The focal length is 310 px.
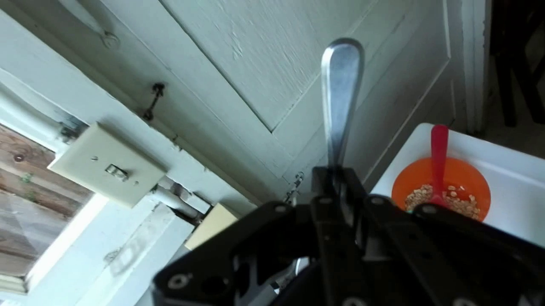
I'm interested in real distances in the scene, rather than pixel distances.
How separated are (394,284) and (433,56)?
101.8 centimetres

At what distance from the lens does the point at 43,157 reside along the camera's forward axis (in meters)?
0.40

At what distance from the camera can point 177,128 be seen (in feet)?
1.57

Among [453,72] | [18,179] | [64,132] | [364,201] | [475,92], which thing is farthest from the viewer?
[475,92]

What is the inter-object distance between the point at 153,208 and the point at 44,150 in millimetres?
162

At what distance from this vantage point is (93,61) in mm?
376

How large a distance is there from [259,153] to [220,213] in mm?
161

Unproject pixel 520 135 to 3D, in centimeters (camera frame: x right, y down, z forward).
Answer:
(100.4, -7.6, 128.1)

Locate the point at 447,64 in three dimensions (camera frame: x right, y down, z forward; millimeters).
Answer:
(566, -294, 1025)

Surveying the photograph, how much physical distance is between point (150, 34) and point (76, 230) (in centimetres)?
28.8

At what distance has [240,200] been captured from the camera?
542 mm

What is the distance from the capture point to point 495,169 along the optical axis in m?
0.45

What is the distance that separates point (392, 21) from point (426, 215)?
744mm

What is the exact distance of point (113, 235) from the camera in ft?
1.50

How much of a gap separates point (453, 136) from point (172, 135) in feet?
1.42

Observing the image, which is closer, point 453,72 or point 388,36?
point 388,36

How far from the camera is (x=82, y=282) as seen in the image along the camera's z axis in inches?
18.08

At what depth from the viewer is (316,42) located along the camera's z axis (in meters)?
0.60

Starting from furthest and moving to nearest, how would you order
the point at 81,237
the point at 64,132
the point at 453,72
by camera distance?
1. the point at 453,72
2. the point at 81,237
3. the point at 64,132

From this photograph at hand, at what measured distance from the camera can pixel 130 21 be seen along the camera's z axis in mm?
385

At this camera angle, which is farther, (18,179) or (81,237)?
(81,237)

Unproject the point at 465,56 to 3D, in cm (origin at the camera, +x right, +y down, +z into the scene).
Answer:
(65.4, -33.6, 107.6)

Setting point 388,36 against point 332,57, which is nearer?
point 332,57
